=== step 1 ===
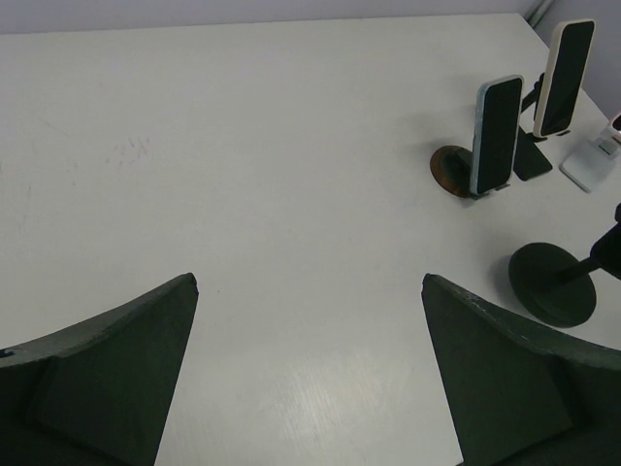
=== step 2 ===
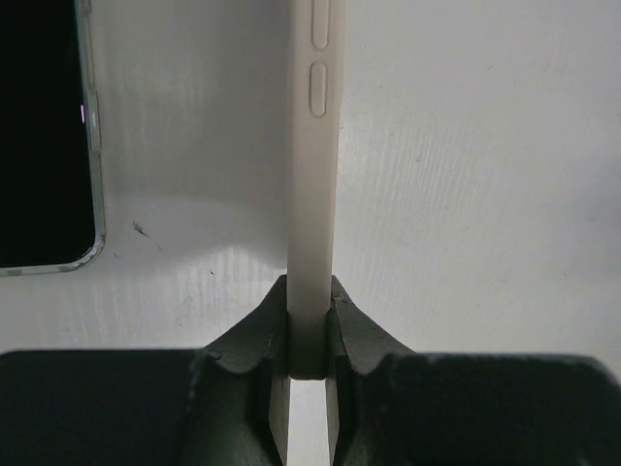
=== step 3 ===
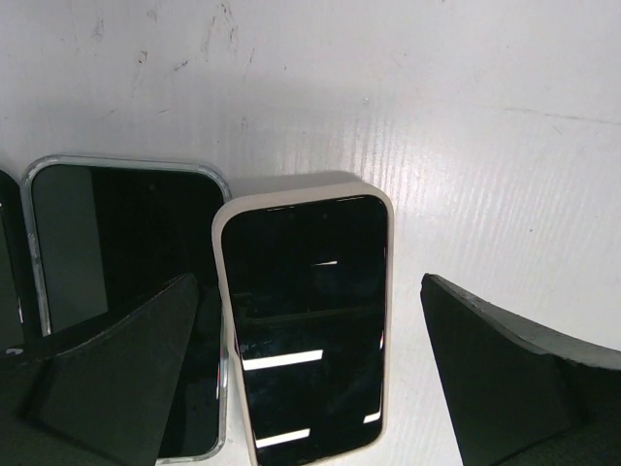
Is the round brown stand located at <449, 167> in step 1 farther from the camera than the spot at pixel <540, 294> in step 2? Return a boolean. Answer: true
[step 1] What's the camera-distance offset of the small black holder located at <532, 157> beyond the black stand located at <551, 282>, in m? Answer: 0.146 m
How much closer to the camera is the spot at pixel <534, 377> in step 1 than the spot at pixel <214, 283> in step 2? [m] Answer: 0.096 m
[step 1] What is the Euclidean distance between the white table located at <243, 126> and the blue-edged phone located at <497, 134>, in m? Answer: 0.343 m
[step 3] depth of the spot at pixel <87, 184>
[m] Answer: 0.142 m
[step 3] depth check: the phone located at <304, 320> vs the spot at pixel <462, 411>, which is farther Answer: the phone located at <304, 320>
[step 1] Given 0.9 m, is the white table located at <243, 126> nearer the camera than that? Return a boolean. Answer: true
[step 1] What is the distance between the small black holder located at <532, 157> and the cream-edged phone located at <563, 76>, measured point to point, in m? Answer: 0.135 m
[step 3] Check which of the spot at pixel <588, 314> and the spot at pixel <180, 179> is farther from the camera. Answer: the spot at pixel <588, 314>
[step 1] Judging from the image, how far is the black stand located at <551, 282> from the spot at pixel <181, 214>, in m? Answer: 0.464 m
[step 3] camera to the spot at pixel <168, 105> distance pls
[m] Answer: 0.148 m
